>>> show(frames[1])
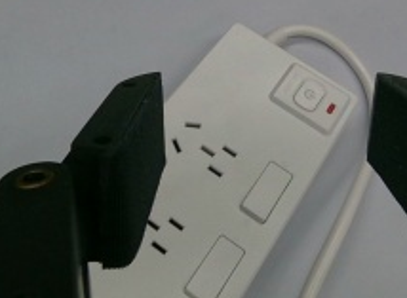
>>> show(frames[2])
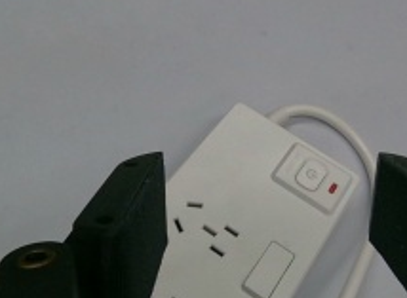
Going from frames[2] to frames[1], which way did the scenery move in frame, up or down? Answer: up
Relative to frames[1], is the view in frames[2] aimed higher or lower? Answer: higher
